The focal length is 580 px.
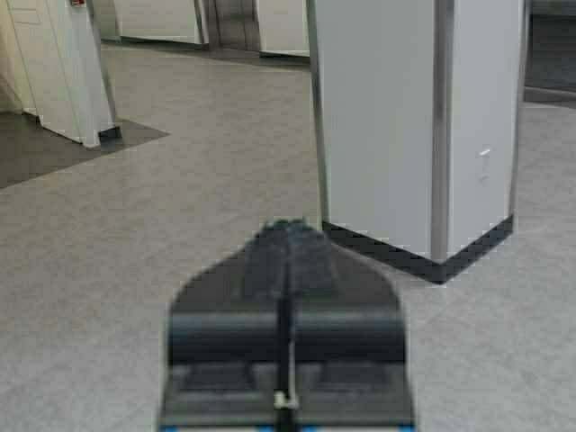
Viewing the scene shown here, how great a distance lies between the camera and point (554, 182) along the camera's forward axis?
9.695 feet

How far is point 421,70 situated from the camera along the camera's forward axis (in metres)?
1.961

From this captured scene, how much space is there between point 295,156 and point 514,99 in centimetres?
164.8

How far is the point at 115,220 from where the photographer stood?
3.011m

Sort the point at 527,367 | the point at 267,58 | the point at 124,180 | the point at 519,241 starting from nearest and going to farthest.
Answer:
the point at 527,367
the point at 519,241
the point at 124,180
the point at 267,58

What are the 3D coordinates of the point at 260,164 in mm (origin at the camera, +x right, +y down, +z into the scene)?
(-320, -232, 3580)

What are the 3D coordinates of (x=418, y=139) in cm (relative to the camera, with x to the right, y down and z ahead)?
(37.6, -22.0, 206.9)

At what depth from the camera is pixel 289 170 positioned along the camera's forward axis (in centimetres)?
343.5

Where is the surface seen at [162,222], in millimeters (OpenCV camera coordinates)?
(-757, 105, 2937)

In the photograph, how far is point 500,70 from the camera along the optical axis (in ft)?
7.080

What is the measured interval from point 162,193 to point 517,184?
1.918 metres

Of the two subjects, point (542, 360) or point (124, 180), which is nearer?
point (542, 360)

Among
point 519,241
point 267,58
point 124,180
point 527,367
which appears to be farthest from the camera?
point 267,58

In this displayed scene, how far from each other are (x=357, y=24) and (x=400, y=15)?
0.643ft

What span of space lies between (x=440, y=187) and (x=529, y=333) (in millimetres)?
572

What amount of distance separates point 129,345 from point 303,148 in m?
1.998

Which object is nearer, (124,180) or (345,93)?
(345,93)

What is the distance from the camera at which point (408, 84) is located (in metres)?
2.021

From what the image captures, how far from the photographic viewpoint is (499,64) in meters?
2.141

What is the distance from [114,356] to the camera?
2.002 metres

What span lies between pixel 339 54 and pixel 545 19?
5.912 meters

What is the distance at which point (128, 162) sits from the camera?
12.538 feet

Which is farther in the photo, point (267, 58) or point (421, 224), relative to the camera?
point (267, 58)
